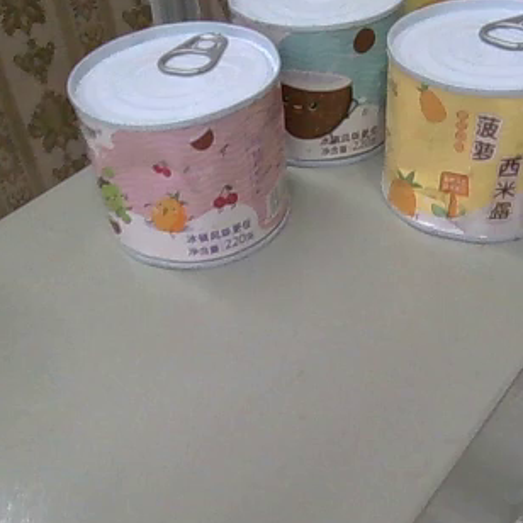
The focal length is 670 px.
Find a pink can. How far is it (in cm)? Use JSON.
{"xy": [180, 138], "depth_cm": 21.2}
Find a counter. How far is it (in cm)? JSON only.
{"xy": [146, 452], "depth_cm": 19.5}
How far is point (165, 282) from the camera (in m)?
0.248
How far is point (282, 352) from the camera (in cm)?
22.0
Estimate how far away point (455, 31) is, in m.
0.244
